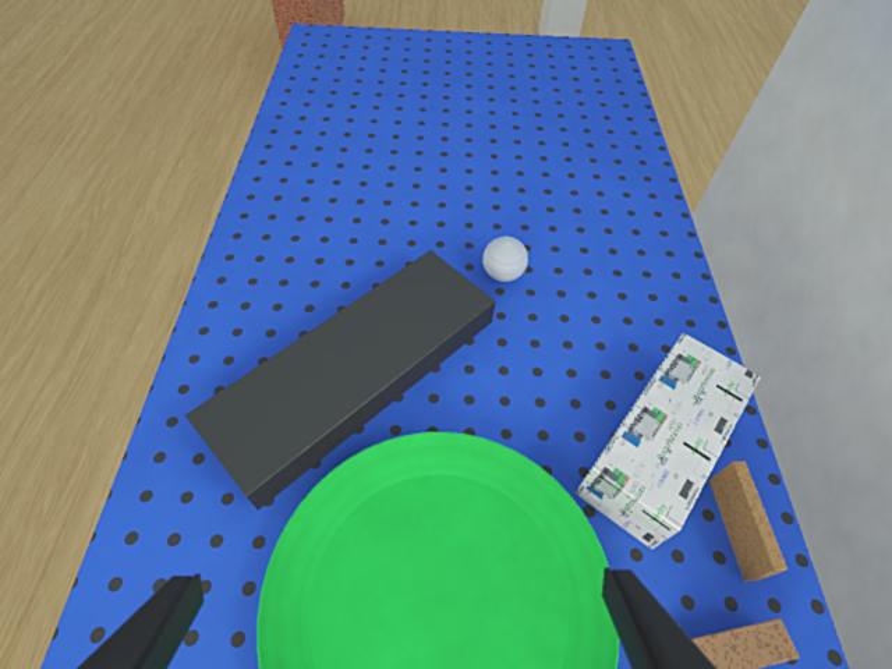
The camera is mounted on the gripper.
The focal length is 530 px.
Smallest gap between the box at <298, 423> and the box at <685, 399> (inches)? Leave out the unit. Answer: 5.6
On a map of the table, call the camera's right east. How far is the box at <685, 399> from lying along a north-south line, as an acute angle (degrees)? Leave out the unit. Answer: 36
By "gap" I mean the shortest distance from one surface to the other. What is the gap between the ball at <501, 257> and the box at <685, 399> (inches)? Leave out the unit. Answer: 5.8
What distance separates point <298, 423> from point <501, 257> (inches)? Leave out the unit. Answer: 9.1
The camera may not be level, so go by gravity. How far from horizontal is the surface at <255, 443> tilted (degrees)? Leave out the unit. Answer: 0
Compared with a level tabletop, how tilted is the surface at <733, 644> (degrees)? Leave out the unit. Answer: 0
